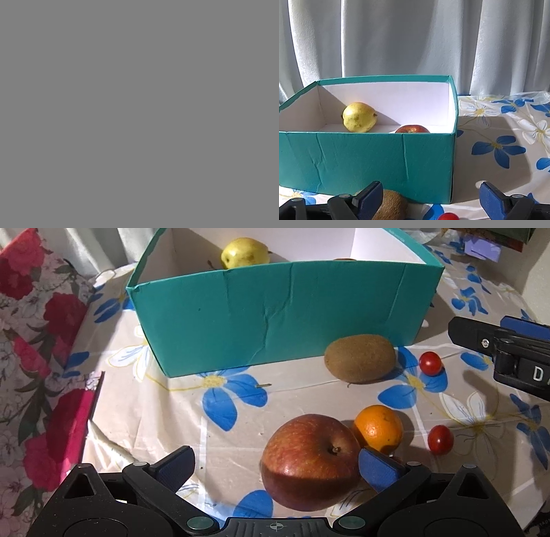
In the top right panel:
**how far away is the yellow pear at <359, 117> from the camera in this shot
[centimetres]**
approximately 40.0 centimetres

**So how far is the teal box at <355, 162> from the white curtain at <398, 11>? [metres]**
approximately 0.390 metres

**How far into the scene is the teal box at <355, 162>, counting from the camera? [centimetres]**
approximately 24.5 centimetres

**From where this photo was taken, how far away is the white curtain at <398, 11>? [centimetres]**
approximately 49.1 centimetres

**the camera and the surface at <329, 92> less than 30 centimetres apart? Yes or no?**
no

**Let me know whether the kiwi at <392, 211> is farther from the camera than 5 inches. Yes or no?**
yes

